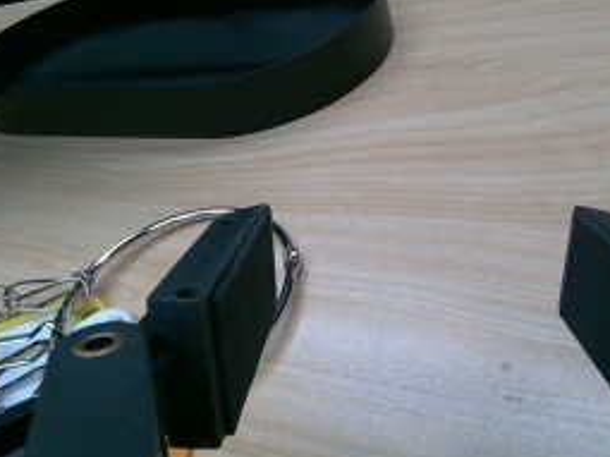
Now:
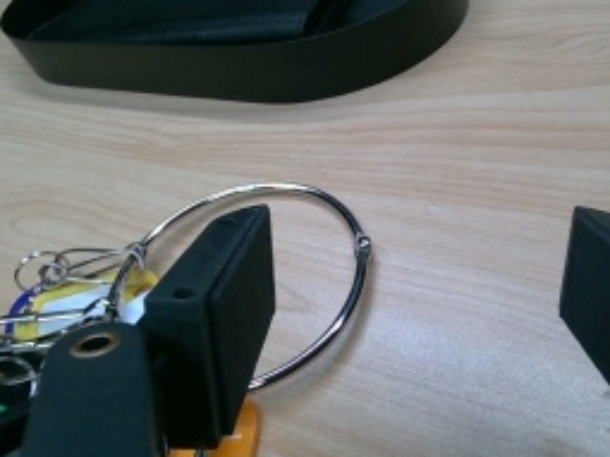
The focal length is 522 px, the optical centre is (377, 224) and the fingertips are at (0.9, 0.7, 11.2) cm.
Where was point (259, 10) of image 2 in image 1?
[200, 54]
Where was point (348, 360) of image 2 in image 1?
[279, 359]
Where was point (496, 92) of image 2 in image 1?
[415, 114]
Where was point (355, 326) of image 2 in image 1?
[285, 328]
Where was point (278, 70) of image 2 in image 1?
[217, 106]
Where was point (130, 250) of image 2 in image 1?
[76, 277]
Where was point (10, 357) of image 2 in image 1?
out of view
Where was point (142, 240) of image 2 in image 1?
[88, 268]
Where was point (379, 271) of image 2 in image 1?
[306, 279]
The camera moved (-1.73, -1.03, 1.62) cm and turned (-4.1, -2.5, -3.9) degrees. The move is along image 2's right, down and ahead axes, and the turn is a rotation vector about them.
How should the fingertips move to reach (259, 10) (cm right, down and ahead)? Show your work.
Same point in image 1: (200, 54)
Lens distortion: small
Corrected for the turn = (200, 54) rotated by (4.1, 2.5, 3.9) degrees = (234, 3)
Disparity in x = 234 - 259 = -25 px
Pixels from centre = 234 - 377 = -143 px
Depth = (focal length * move right - pixels from centre * move ahead) / disparity = (522 * (-1.73) - (-143) * 1.62) / (-25) = (-903.06 - (-231.66)) / (-25) = -671.4 / (-25) = 26.9 cm
Right of the camera = (x - centre x) * depth / focal length = (259 - 377) * 26.9 / 522 = -6.1 cm
Down from the camera = (y - centre y) * depth / focal length = (10 - 224) * 26.9 / 522 = -11.0 cm
From the fingertips = (right, down, depth) - fingertips = (-6.1, -11.0, 26.9) - (0.9, 0.7, 11.2) = (-7.0, -11.7, 15.7) cm
If I closed now, would that point be between the fingertips? no
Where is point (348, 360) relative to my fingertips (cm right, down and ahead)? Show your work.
Same point in image 1: (279, 359)
Lens distortion: small
Corrected for the turn = (279, 359) rotated by (4.1, 2.5, 3.9) degrees = (296, 313)
Disparity in x = 296 - 348 = -52 px
Pixels from centre = 296 - 377 = -81 px
Depth = (focal length * move right - pixels from centre * move ahead) / disparity = (522 * (-1.73) - (-81) * 1.62) / (-52) = (-903.06 - (-131.22)) / (-52) = -771.84 / (-52) = 14.8 cm
Right of the camera = (x - centre x) * depth / focal length = (348 - 377) * 14.8 / 522 = -0.8 cm
Down from the camera = (y - centre y) * depth / focal length = (360 - 224) * 14.8 / 522 = 3.9 cm
From the fingertips = (right, down, depth) - fingertips = (-0.8, 3.9, 14.8) - (0.9, 0.7, 11.2) = (-1.7, 3.2, 3.6) cm
If I closed now, would that point be between the fingertips? no
